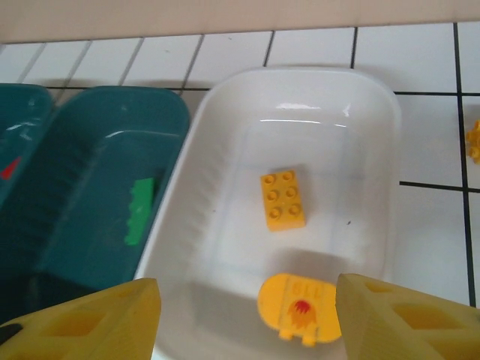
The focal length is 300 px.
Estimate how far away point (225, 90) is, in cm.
27.1
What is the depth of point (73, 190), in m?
0.333
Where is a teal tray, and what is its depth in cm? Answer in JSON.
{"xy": [115, 136], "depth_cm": 35.4}
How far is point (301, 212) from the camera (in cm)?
24.5
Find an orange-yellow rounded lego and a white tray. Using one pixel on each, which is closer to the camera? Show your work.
Orange-yellow rounded lego: pixel (295, 305), depth ≈ 20.5 cm
White tray: pixel (324, 123), depth ≈ 29.1 cm
Depths: 20.5 < 29.1
Closer: orange-yellow rounded lego
